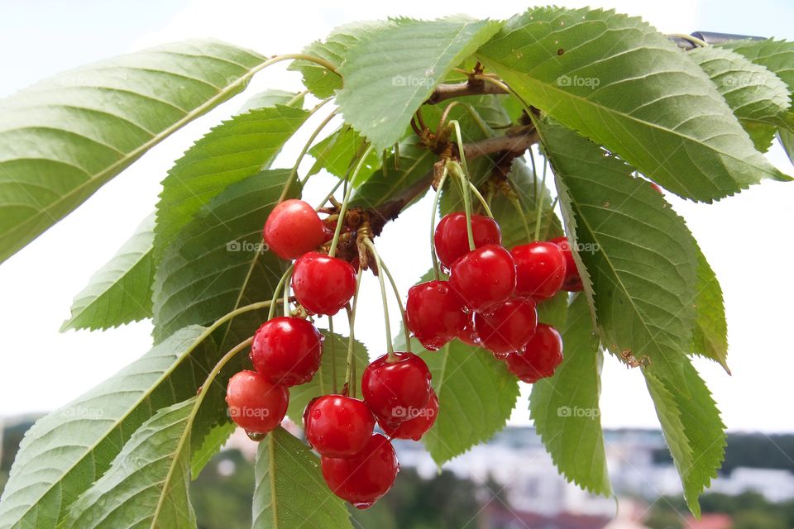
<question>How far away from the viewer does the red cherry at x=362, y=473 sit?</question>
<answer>11.1 in</answer>
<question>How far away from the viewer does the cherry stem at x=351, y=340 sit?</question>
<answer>11.1 in</answer>
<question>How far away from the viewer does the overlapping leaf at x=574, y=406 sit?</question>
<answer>14.5 in</answer>
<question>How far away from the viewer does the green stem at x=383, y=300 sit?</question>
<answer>11.3 in</answer>
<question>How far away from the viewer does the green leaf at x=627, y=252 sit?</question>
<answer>11.0 in</answer>
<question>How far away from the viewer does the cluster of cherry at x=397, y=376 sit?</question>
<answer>10.7 in</answer>
